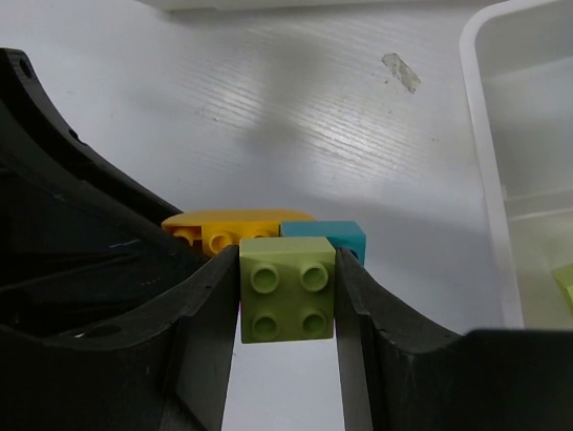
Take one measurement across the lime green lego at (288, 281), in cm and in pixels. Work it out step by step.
Real size ≈ 3.3 cm
Edges: (288, 238), (288, 340)
Apparent size = 340 − 238 = 102 px
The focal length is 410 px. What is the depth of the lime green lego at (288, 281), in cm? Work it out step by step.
Distance = focal length × real size / apparent size = 410 × 3.3 / 102 = 13.3 cm
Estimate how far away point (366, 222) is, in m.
0.280
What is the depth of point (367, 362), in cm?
6.4
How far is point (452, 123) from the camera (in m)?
0.258
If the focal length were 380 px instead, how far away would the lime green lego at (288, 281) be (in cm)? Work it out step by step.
Distance = focal length × real size / apparent size = 380 × 3.3 / 102 = 12.3 cm
